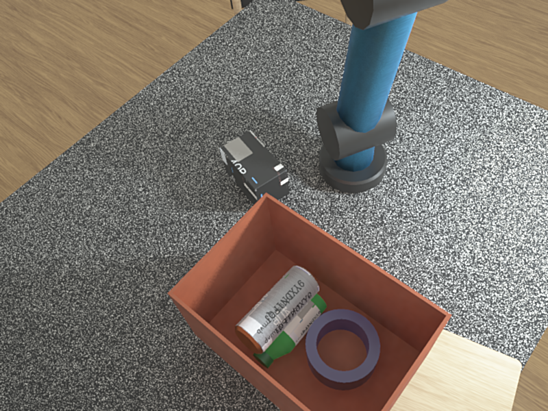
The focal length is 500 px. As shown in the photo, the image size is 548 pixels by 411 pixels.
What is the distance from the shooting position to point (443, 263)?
82.8 cm

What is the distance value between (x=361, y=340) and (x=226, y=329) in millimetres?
213

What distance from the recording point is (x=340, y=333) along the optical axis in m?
0.775

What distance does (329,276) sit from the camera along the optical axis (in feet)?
2.560

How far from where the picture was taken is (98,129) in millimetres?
1061

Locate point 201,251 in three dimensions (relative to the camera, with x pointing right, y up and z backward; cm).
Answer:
(-12.8, -8.2, -87.9)

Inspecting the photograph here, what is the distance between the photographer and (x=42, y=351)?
2.639 ft

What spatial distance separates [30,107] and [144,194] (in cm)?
170.2

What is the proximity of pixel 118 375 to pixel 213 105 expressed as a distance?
575 mm

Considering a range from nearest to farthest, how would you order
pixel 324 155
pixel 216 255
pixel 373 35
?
pixel 373 35
pixel 216 255
pixel 324 155

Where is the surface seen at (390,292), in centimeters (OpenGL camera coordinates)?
(15.6, -11.7, -67.0)

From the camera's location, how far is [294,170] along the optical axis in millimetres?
957

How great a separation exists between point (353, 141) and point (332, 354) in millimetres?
337

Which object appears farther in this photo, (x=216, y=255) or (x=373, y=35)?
(x=216, y=255)

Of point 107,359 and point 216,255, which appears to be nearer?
point 216,255

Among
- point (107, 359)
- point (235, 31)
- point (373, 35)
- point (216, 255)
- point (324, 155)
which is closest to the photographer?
point (373, 35)

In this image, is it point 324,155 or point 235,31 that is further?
point 235,31

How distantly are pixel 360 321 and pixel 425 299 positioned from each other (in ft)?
0.459

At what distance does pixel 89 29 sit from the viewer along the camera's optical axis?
2.620m

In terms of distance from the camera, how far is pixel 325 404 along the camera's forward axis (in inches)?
28.40

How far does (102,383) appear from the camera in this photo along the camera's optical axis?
76.8 cm

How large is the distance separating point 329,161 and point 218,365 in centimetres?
40.7

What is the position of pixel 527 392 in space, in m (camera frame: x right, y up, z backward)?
(0.757, -0.560, -1.490)
